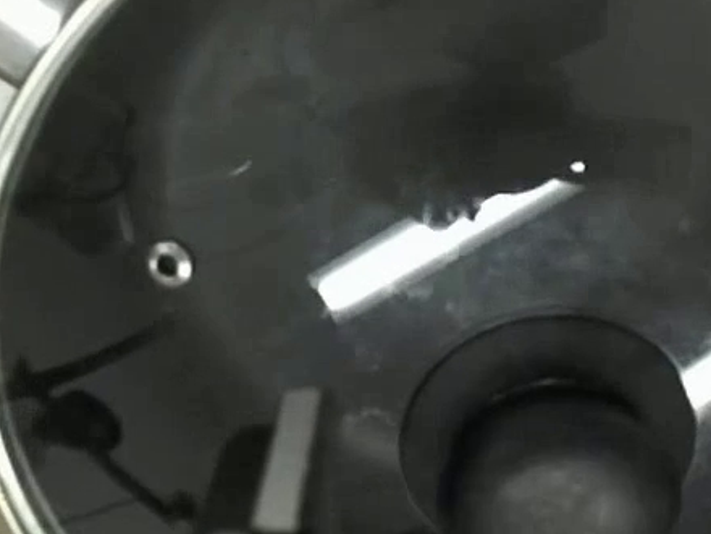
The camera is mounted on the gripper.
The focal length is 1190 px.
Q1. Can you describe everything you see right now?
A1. I'm looking closely at what seems to be a shiny glass pot lid with a metal rim, a round black knob at the lower right and a small metal-ringed hole on the left. A bright strip of light is reflected across the middle, and darker shapes are reflected around it.

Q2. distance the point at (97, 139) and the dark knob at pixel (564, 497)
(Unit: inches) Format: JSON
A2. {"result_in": 5.5}

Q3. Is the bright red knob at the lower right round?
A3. It's round, but black, not red.

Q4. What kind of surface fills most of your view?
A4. Dark, shiny, reflective glass

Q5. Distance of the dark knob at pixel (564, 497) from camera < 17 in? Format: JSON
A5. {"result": true}

